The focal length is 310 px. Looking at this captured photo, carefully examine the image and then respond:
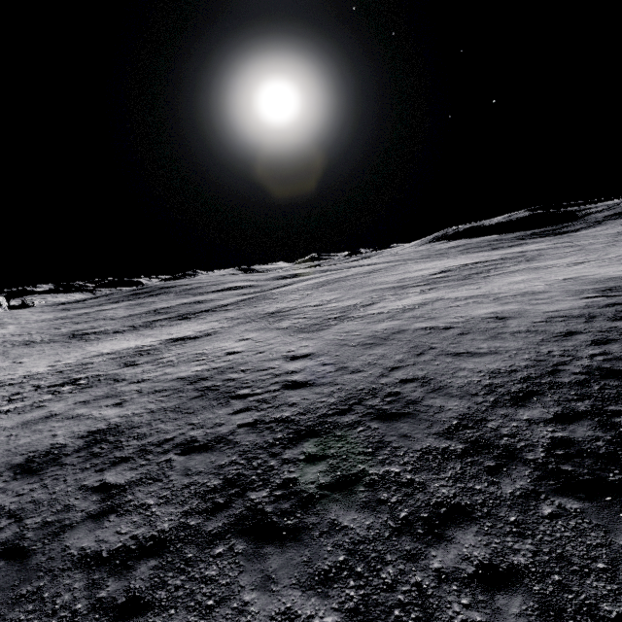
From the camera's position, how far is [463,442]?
23.0ft

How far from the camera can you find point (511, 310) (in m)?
14.0

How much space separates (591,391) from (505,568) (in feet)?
17.2

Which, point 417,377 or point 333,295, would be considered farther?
point 333,295

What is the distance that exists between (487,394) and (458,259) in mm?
39860

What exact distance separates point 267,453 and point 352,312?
1443 cm

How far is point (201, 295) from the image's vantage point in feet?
243

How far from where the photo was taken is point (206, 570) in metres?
5.59

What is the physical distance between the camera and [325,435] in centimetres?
845

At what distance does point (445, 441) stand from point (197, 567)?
18.5 feet

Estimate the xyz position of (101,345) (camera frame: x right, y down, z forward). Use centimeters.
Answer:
(-2273, 374, 3375)

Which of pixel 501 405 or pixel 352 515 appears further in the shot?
pixel 501 405

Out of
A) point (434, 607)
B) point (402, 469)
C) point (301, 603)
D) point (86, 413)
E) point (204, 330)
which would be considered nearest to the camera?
point (434, 607)

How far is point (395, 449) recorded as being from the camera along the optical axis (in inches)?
289

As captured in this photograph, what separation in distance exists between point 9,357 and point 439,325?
44.0 meters

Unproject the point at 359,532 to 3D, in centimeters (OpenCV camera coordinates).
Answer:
(87, 400, 563)

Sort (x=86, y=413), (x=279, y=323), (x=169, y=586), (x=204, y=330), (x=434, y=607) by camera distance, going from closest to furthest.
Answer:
(x=434, y=607) < (x=169, y=586) < (x=86, y=413) < (x=279, y=323) < (x=204, y=330)

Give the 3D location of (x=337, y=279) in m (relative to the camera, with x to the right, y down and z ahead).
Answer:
(4.14, -4.89, 48.19)

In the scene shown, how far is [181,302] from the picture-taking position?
6319cm

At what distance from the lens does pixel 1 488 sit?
367 inches

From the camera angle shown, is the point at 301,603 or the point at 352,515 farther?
the point at 352,515

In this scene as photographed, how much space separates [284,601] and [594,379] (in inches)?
340

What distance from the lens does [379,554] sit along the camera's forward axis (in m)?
5.19
